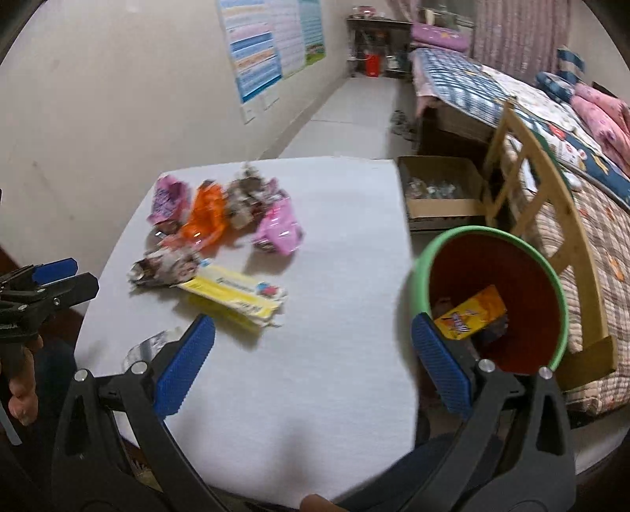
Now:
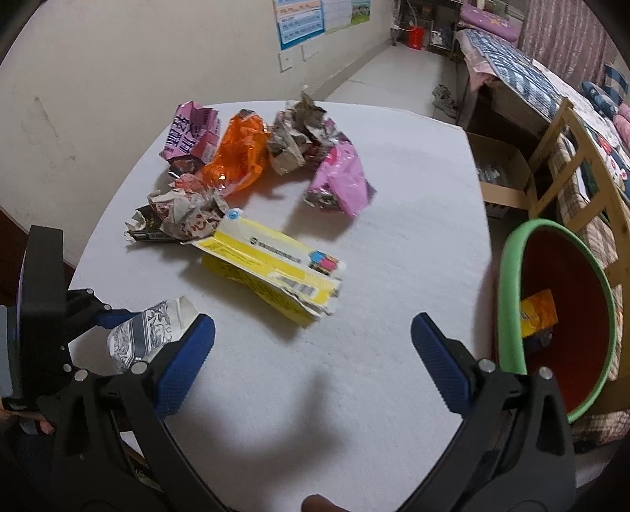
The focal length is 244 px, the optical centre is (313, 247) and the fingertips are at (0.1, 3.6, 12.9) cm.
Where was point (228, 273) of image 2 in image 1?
[206, 304]
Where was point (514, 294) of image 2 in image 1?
[421, 296]
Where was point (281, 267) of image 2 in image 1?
[239, 296]
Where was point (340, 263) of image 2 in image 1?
[279, 289]
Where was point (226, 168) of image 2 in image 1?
[198, 227]
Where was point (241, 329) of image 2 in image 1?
[219, 343]
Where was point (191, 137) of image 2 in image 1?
[171, 205]
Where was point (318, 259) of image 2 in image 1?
[264, 288]
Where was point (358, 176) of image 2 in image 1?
[291, 224]
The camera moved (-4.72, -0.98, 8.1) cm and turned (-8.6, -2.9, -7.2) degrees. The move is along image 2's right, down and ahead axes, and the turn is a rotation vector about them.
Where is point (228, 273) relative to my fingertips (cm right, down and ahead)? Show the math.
Same point in image 1: (206, 304)
Lens distortion: too large to triangulate
Estimated depth: about 19.2 cm
Right of the camera: about -7.0 cm
Down from the camera: about 2.1 cm
Offset = (right, down, depth) - fingertips = (-7.0, 2.1, 19.2) - (0.1, 3.6, 12.9) = (-7.1, -1.5, 6.3) cm
Between the fingers? no
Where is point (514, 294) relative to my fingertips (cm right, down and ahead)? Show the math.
Same point in image 1: (421, 296)
Lens distortion: too large to triangulate
Estimated depth: about 14.7 cm
Right of the camera: about 16.7 cm
Down from the camera: about 3.9 cm
Offset = (right, down, depth) - fingertips = (16.7, 3.9, 14.7) - (0.1, 3.6, 12.9) = (16.6, 0.3, 1.8) cm
Between the fingers? no
